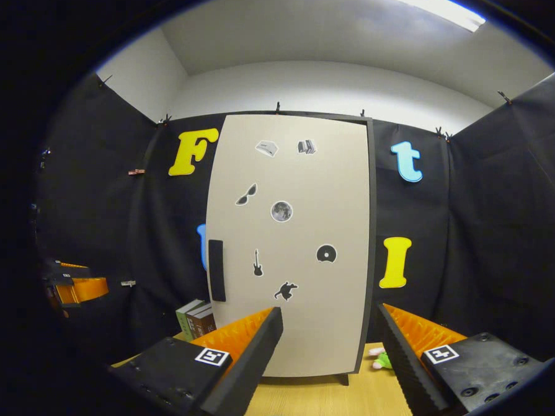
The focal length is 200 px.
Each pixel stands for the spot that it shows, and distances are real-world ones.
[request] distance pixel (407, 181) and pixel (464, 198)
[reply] 38.1 cm
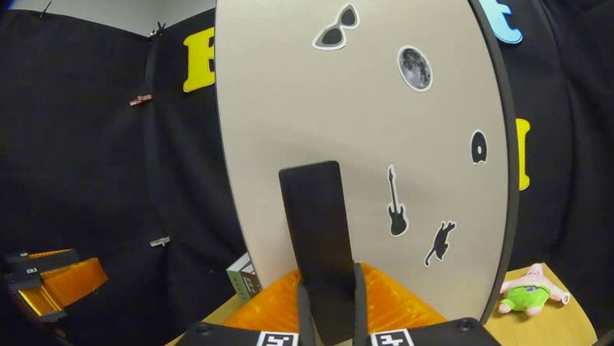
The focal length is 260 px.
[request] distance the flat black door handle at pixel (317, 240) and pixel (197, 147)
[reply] 77.7 cm
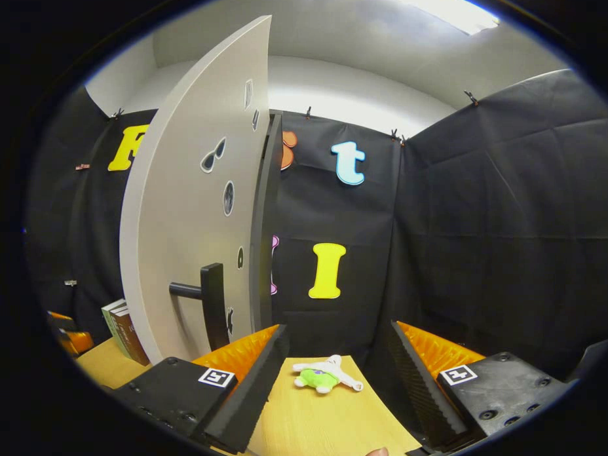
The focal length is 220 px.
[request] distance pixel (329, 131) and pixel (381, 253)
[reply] 40.0 cm
